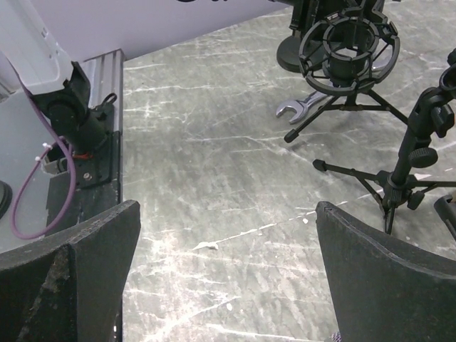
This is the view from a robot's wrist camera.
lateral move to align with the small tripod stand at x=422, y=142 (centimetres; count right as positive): 16.0
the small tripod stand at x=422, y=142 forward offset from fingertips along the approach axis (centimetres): 10.2
